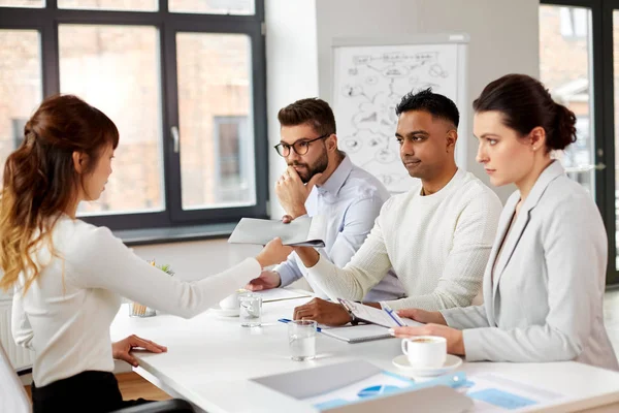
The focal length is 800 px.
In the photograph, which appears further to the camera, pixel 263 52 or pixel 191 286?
pixel 263 52

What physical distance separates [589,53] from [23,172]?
215 inches

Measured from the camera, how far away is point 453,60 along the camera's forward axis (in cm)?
459

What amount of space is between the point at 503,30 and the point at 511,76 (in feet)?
11.5

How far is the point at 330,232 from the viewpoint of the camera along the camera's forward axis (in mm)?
3178

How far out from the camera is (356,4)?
475 cm

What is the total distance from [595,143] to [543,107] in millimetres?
4776

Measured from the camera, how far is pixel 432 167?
2.59 meters

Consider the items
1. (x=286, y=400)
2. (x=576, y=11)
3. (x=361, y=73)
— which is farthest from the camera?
(x=576, y=11)

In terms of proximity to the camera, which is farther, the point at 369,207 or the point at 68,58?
the point at 68,58

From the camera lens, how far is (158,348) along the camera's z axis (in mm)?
2025

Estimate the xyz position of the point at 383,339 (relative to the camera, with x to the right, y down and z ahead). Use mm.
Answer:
(187, 337, 2035)

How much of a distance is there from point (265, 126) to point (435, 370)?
365 cm

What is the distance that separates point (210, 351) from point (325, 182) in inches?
51.5

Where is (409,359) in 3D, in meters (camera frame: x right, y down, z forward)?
(0.21, 0.33, 1.70)

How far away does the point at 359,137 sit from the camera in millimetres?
4570

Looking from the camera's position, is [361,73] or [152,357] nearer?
[152,357]

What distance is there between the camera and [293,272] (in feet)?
10.1

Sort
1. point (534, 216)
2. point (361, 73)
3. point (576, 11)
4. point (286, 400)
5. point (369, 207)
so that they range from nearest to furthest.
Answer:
point (286, 400)
point (534, 216)
point (369, 207)
point (361, 73)
point (576, 11)

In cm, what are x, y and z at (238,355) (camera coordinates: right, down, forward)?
(-17, 36, 193)

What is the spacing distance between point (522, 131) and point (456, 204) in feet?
2.10

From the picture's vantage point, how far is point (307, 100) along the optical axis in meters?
3.22

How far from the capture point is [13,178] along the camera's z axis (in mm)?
1798
